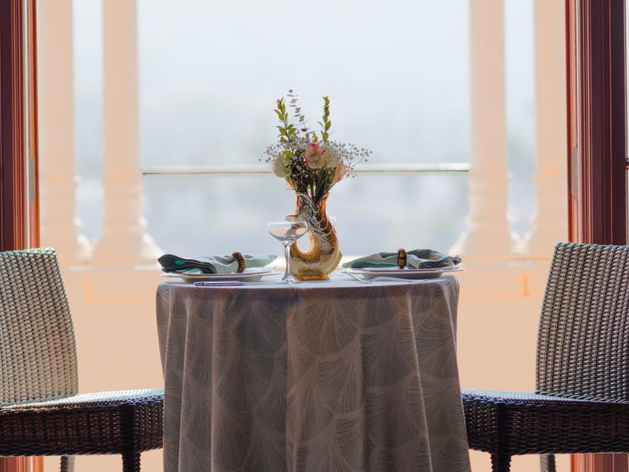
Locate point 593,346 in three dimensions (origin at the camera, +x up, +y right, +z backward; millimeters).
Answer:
(-329, 832, -4592)

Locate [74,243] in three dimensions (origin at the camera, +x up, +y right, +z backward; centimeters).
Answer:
(-4, -139, -890)

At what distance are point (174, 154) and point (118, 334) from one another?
1.44m

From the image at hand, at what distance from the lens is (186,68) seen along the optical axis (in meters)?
9.70

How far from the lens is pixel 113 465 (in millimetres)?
7525

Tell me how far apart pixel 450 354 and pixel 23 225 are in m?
2.28

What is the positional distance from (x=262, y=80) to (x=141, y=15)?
2.91 ft

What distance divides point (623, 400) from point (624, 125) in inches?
59.9

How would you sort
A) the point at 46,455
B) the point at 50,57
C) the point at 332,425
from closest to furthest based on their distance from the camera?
1. the point at 332,425
2. the point at 46,455
3. the point at 50,57

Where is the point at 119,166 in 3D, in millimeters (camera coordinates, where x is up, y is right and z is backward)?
(390, -1089, -8607)

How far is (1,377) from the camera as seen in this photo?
177 inches

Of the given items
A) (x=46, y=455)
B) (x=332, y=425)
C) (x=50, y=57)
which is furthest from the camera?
(x=50, y=57)

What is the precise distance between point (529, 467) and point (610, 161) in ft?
7.82

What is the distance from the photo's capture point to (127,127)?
27.6ft

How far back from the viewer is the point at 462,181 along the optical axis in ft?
31.1

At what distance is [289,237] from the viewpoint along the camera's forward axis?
4.09 metres

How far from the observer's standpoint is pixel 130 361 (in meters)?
8.49

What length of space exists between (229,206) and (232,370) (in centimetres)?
610

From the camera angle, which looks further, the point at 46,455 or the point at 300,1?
the point at 300,1

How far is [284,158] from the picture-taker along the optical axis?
420 cm

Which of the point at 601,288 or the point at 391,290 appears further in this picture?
the point at 601,288

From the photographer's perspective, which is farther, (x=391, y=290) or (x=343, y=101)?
(x=343, y=101)

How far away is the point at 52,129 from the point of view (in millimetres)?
8496
